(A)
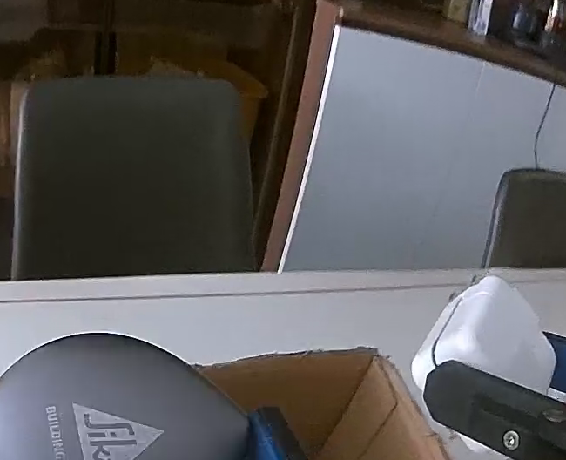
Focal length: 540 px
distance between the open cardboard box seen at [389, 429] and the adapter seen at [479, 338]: 19.4 cm
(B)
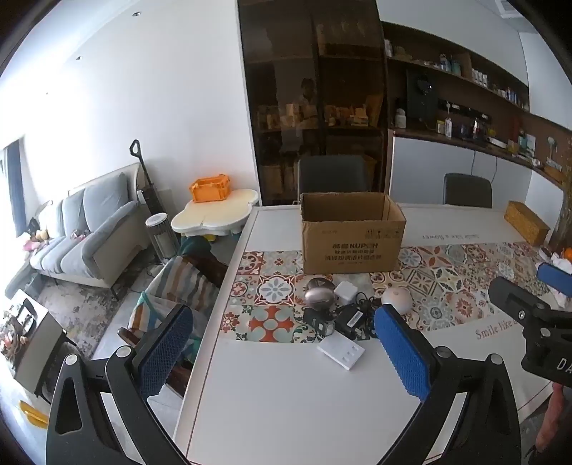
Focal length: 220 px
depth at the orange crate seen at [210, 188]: 153.3 cm
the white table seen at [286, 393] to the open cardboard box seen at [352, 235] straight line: 32.7 cm
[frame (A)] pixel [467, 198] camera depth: 130.1 cm
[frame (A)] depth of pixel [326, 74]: 101.5 cm
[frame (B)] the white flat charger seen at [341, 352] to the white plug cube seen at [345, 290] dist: 13.5 cm
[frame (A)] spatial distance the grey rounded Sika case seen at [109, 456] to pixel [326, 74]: 99.1 cm
